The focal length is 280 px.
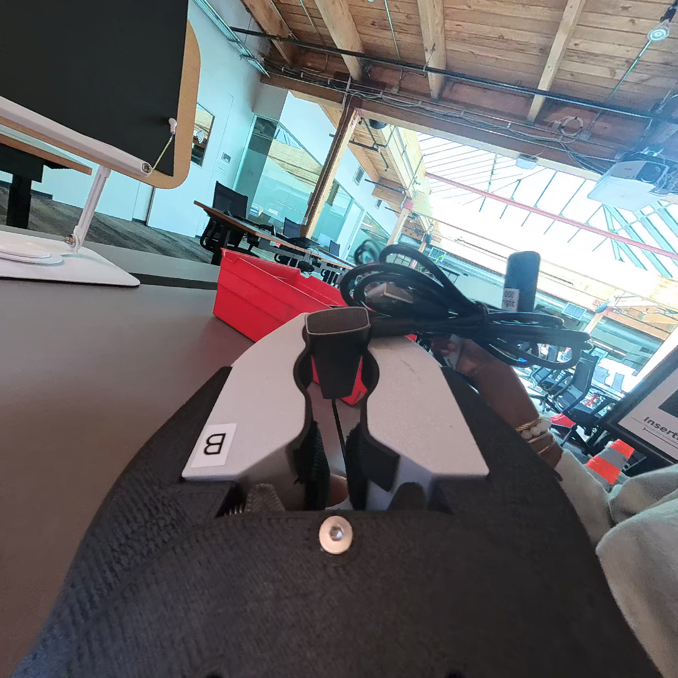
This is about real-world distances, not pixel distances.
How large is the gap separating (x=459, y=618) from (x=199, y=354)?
1.101ft

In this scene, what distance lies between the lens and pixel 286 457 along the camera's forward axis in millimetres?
67

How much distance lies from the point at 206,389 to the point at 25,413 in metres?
0.18

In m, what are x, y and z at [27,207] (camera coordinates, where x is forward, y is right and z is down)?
(1.429, -1.564, -0.661)

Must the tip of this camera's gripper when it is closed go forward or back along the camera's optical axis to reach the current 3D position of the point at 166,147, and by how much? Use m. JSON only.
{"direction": "forward", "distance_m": 0.254}

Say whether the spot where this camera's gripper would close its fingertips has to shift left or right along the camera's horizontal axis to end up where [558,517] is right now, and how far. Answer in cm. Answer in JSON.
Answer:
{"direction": "right", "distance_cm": 4.3}

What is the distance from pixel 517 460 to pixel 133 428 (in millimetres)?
230

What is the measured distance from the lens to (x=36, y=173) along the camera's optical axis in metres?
1.22

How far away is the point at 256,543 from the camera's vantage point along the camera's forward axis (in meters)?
0.05

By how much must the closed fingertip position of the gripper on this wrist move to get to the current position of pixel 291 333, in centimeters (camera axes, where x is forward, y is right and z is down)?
(-3.3, -1.8, 0.8)

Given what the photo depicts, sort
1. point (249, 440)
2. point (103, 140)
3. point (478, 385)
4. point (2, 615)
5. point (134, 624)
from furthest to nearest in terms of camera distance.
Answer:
point (103, 140) → point (478, 385) → point (2, 615) → point (249, 440) → point (134, 624)

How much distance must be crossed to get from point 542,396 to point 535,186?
3.47m

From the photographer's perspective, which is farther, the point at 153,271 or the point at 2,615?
the point at 153,271

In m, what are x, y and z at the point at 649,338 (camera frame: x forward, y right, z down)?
(4.669, 5.103, -0.009)

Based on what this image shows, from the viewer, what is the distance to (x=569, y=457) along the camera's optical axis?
0.31 m

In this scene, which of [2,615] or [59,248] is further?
[59,248]

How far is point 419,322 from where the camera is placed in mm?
110

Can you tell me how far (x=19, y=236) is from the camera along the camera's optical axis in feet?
1.30

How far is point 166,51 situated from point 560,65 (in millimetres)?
4286

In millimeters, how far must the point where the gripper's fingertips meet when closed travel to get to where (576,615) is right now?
119

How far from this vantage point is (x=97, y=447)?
0.574 feet

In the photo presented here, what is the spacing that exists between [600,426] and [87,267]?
994mm

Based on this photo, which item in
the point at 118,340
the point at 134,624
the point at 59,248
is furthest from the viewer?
the point at 59,248

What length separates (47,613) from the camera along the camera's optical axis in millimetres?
108

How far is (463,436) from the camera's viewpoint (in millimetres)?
71

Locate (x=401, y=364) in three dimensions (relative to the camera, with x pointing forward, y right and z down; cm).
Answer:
(9.5, 2.1, 0.9)

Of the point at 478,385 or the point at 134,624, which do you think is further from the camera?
the point at 478,385
